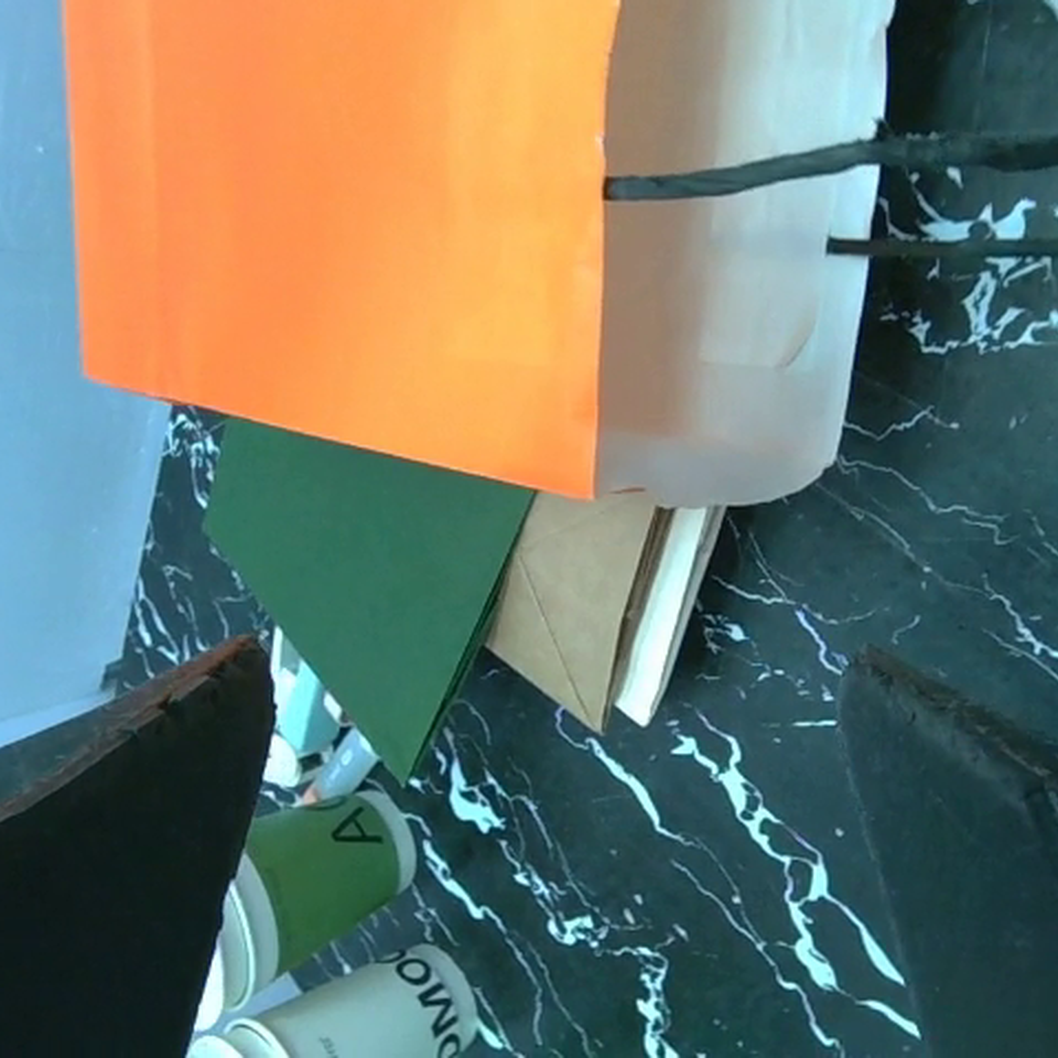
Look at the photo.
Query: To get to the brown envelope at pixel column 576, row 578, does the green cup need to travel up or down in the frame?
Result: up
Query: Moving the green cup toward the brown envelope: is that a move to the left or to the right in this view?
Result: right
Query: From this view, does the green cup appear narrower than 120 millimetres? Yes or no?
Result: yes
